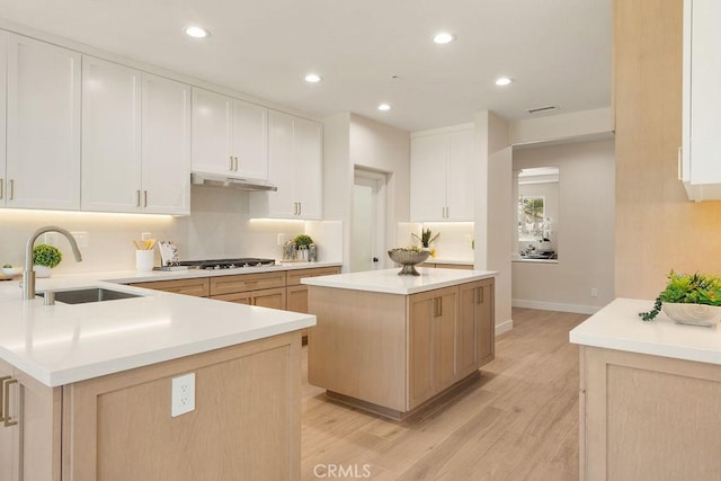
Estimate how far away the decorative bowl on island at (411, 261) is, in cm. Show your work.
Edges: (387, 252), (430, 254)
Actual size ≈ 34.0 cm
Size in pixels = √((430 − 387)² + (254 − 252)²) = 43 px
Focal length ≈ 430 px
Distance from the camera = focal length × actual size ÷ size in pixels = 430 × 34.0 ÷ 43 = 340.0 cm
